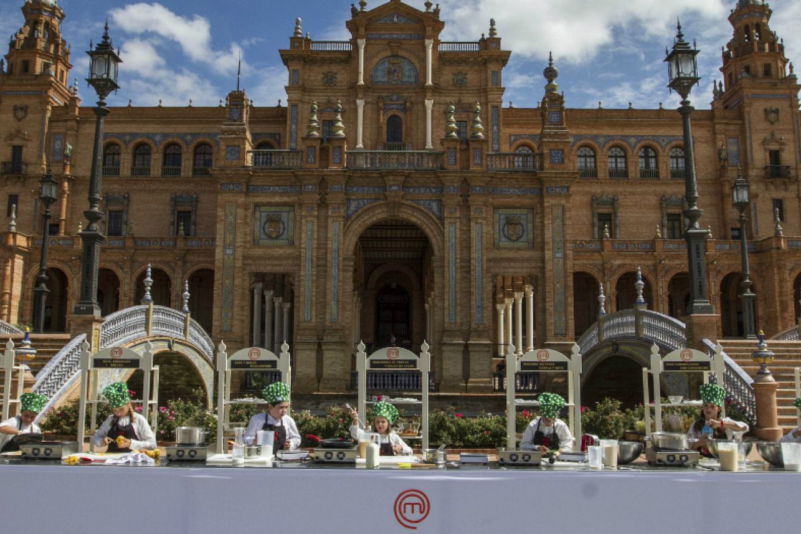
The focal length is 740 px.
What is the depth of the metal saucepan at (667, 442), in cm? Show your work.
Edges: (650, 440), (688, 442)
Real size ≈ 33.0 cm
Size in pixels = √((688 − 650)² + (442 − 440)²) = 38 px
Distance = focal length × real size ÷ size in pixels = 740 × 33.0 ÷ 38 = 642.6 cm
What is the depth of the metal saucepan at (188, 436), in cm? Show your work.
Edges: (175, 435), (205, 436)
Real size ≈ 27.7 cm
Size in pixels = √((205 − 175)² + (436 − 435)²) = 30 px
Distance = focal length × real size ÷ size in pixels = 740 × 27.7 ÷ 30 = 683.3 cm
